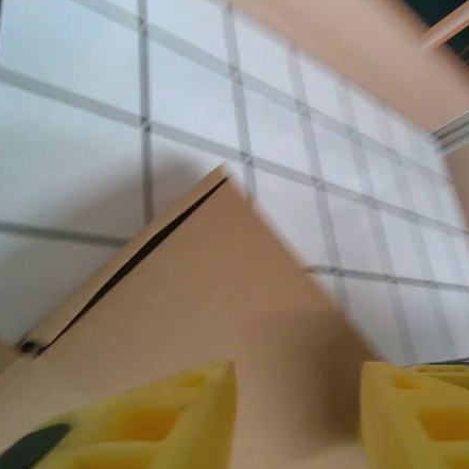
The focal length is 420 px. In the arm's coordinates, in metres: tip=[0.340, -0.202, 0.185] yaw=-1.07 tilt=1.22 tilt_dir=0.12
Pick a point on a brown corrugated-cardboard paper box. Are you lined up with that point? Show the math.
Brown corrugated-cardboard paper box: pixel (205, 287)
Spot straight below the gripper: (33, 446)
Gap right in the picture ≈ 0.048 m
Gap up in the picture ≈ 0.081 m
Picture right, in the arm's axes = (cos(yaw), sin(yaw)) = (cos(-1.07), sin(-1.07)) = (0.480, -0.877)
Picture up, in the arm's axes = (-sin(yaw), cos(yaw)) = (0.877, 0.480)
Move = gap right * picture right + gap up * picture up = 0.048 * (0.480, -0.877) + 0.081 * (0.877, 0.480) = (0.094, -0.003) m
Goal = tip + move = (0.340, -0.202) + (0.094, -0.003) = (0.434, -0.205) m
Length of the move = sqrt(0.094^2 + (-0.003)^2) = 0.094 m
Lined up (within 0.02 m)? 0.094 >= 0.02, so no
